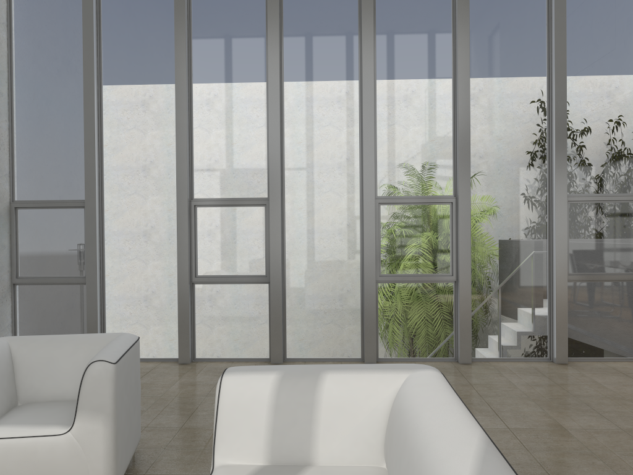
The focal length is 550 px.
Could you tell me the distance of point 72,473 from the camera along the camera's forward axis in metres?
2.53

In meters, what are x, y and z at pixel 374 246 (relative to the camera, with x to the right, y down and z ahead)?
(0.56, 0.09, 5.30)

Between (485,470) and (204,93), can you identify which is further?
(204,93)

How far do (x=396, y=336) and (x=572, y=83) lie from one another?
3.00 metres

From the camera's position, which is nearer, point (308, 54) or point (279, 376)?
point (279, 376)

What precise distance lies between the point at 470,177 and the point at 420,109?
0.82 metres

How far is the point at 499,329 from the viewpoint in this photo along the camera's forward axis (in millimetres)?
5379

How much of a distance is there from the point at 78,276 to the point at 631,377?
525 cm

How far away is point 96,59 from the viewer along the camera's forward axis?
214 inches

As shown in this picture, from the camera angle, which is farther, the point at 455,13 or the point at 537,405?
the point at 455,13

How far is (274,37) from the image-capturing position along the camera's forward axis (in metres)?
5.31

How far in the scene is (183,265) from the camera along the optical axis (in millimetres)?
5376

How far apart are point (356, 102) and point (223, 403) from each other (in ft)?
12.6

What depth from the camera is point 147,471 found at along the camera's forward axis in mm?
2964

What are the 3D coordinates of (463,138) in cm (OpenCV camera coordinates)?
(141, -95, 526)

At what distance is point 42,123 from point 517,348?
524cm

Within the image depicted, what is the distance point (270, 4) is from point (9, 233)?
3451 millimetres

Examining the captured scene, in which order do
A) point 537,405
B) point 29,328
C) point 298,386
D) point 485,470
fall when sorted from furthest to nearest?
point 29,328 → point 537,405 → point 298,386 → point 485,470

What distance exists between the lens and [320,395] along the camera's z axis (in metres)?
2.21

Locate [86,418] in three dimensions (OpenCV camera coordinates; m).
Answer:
(-1.06, 0.84, 2.53)

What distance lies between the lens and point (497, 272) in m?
5.37

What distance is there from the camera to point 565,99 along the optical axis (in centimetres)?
522

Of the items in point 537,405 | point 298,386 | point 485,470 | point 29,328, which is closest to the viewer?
point 485,470
